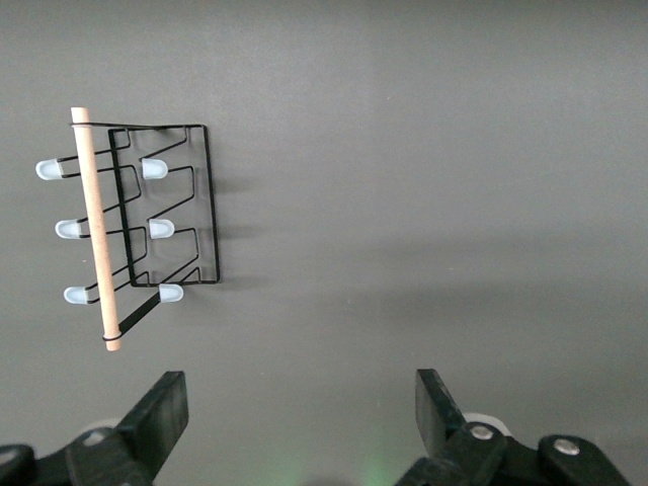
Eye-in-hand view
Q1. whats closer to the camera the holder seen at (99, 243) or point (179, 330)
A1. Looks like the holder seen at (99, 243).

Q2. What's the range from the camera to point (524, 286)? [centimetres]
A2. That's 58.1 cm.

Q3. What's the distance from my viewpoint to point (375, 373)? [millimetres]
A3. The depth is 618 mm.

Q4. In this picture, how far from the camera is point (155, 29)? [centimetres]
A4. It's 50.6 cm away.

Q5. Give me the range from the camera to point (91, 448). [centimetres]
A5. Close to 10.1 cm.

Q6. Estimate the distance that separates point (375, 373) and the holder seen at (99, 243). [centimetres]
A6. roughly 42.9 cm

